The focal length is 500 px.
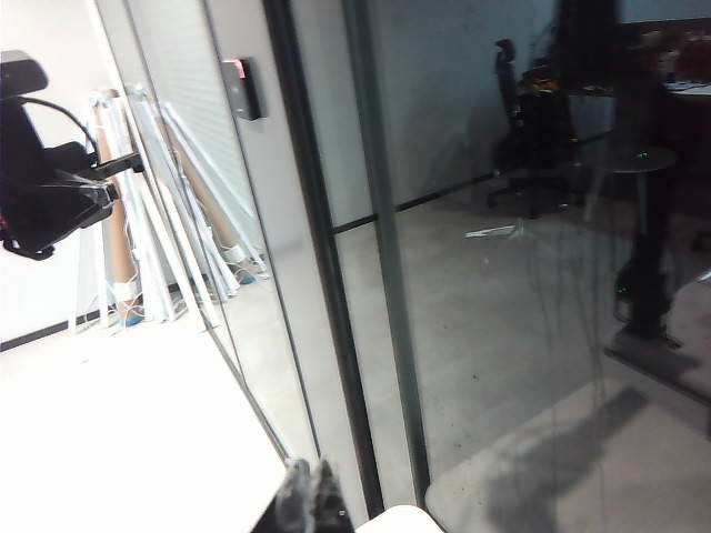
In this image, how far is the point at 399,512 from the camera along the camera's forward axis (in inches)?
31.19

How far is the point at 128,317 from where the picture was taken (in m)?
2.791

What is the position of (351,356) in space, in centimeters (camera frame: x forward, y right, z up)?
(76.6, -1.5, -14.0)

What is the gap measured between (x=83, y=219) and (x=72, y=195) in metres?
0.017

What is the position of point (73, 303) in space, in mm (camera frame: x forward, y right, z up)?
(2895, -1640, -222)

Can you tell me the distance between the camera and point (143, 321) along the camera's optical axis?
2796mm

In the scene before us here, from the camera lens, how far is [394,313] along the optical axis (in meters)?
0.695

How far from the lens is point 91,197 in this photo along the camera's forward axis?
346mm

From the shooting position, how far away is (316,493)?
8.6 centimetres

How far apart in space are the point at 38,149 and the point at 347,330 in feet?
1.557

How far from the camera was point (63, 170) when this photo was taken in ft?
1.218

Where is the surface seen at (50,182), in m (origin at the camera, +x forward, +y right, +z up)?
(0.359, -0.220, 0.058)

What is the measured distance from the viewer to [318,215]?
0.689 meters

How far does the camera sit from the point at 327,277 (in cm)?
72.0

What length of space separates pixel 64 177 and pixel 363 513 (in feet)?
2.516
